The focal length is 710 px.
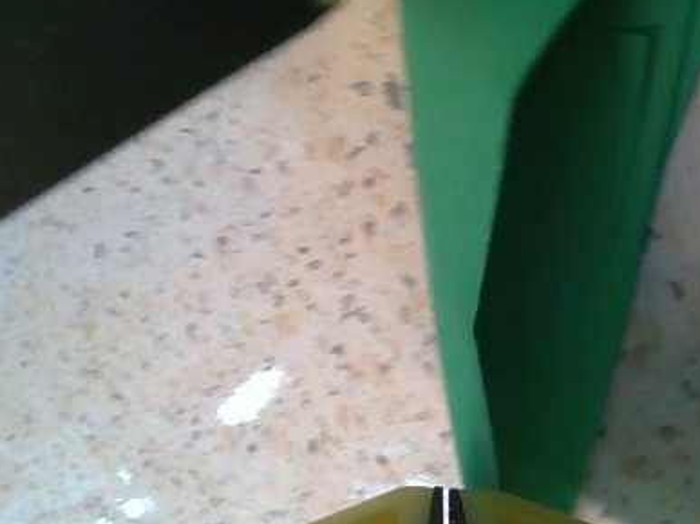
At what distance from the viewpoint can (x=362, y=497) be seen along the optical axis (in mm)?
129

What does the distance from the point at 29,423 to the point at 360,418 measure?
14.2 centimetres

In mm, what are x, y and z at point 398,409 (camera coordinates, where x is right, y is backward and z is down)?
(8, -117, 24)

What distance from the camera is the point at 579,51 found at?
79 mm

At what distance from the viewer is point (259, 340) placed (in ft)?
0.455

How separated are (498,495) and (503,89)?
4.9 cm

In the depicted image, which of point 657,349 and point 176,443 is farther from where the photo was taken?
point 176,443

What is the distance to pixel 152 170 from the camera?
150 millimetres

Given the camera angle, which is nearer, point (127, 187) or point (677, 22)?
point (677, 22)

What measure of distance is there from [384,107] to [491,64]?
0.077 feet

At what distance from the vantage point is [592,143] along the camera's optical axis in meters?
0.081

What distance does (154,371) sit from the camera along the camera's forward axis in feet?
0.550

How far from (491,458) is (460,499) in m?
0.016

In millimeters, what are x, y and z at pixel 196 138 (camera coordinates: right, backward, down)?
(-28, -137, -23)

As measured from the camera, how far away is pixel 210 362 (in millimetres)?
151

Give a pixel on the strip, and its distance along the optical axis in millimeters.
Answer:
(570, 217), 85 millimeters

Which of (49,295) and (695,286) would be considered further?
(49,295)

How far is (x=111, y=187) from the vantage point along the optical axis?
16.2 centimetres
